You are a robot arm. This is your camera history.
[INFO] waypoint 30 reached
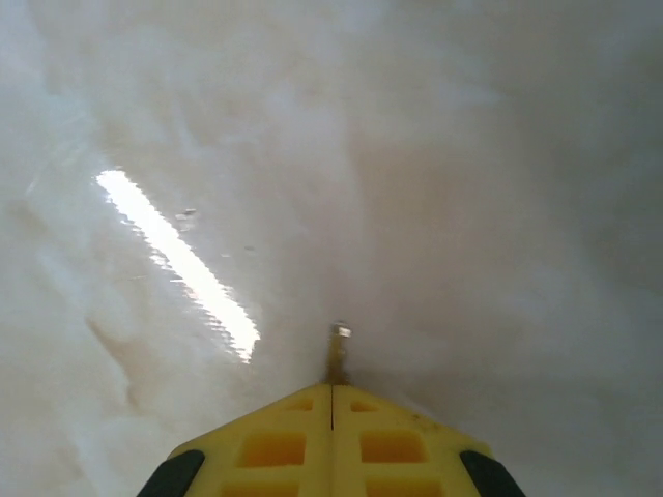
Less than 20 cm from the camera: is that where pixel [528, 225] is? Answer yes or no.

yes

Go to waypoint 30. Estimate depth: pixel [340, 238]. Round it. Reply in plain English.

The z-distance from the camera to pixel [340, 238] is 9 cm.

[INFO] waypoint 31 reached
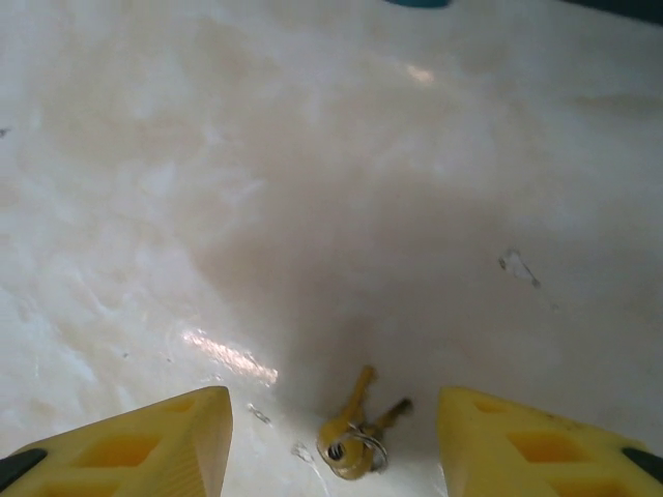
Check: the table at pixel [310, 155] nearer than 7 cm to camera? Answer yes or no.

no

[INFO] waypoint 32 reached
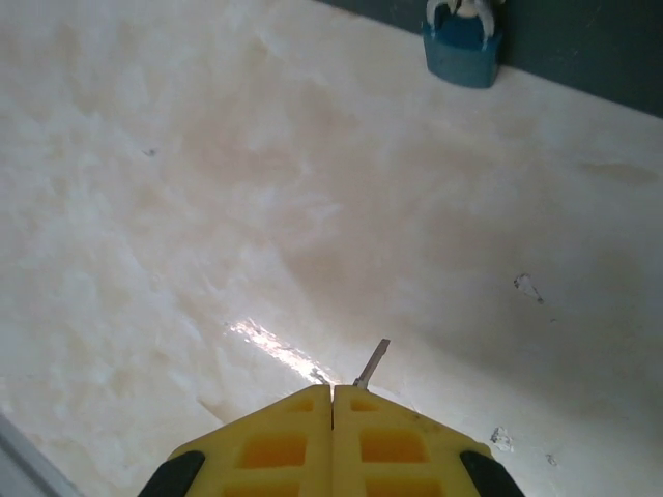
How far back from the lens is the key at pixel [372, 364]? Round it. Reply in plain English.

The distance from the camera to the key at pixel [372, 364] comes out to 16 cm.

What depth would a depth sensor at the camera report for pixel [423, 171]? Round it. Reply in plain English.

The range from the camera to pixel [423, 171] is 15 cm.

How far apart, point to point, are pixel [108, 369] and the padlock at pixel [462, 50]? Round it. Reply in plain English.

A string stretched from pixel [108, 369] to the padlock at pixel [462, 50] would measure 21 cm.

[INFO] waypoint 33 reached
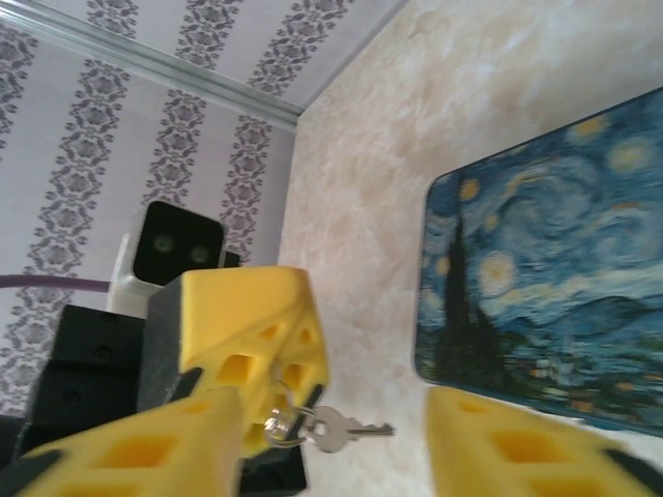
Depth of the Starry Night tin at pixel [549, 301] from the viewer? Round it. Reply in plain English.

The image puts the Starry Night tin at pixel [549, 301] at a depth of 18 cm.

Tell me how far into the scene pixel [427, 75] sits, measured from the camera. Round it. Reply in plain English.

The distance from the camera to pixel [427, 75] comes out to 43 cm.

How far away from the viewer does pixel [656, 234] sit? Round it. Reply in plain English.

The z-distance from the camera to pixel [656, 234] is 15 cm.

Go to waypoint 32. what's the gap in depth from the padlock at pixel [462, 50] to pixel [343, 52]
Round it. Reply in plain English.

Taking the padlock at pixel [462, 50] as the reference, pixel [343, 52] is farther away by 4 cm.

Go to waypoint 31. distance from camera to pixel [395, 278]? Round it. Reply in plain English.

Measured from the camera, pixel [395, 278] is 11 cm away.

